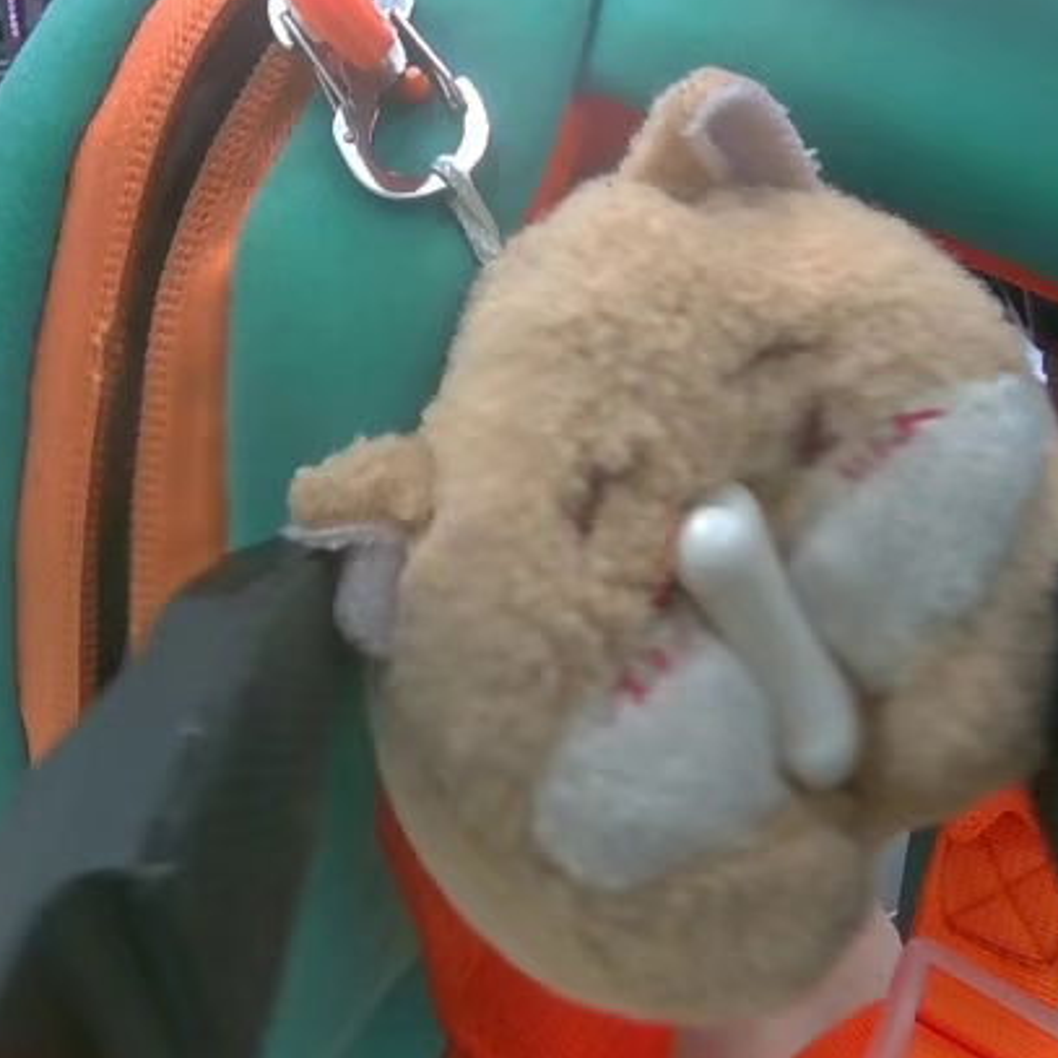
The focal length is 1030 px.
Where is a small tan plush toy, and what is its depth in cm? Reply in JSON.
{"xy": [705, 557], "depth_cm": 7.9}
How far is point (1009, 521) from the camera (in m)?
0.082
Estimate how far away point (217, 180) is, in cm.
10.1
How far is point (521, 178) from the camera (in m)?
0.105
